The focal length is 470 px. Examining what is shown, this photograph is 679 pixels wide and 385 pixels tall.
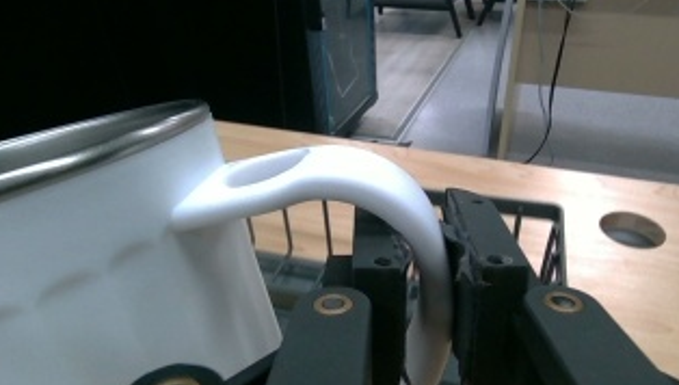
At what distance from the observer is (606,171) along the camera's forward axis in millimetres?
1657

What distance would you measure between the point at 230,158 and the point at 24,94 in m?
1.00

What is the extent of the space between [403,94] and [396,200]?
2314 millimetres

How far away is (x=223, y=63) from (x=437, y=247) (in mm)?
1466

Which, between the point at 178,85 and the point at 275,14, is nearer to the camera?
the point at 275,14

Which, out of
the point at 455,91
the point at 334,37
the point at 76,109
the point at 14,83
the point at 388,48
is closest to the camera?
the point at 14,83

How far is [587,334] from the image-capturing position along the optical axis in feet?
0.20

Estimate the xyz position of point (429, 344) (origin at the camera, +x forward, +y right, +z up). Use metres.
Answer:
(0.092, 0.018, -0.031)

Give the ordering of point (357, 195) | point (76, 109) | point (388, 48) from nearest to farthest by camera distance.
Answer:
point (357, 195) → point (76, 109) → point (388, 48)

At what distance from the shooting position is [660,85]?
1.33m

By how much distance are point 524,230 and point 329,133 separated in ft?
4.50

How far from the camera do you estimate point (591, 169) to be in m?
1.67

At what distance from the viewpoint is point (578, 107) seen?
216.4 centimetres

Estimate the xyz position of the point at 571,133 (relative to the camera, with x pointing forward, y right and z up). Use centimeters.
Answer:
(194.5, 100.4, 25.7)

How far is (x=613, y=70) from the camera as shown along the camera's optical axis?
53.39 inches

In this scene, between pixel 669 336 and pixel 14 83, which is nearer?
pixel 669 336

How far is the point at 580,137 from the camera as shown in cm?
190.1

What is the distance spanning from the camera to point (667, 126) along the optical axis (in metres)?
1.93

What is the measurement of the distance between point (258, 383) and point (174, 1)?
148.7cm

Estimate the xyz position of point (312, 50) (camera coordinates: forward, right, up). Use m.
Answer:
(1.441, -0.077, 0.428)

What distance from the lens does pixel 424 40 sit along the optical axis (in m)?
3.10

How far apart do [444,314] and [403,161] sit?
400 millimetres

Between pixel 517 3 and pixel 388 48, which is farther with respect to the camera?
pixel 388 48
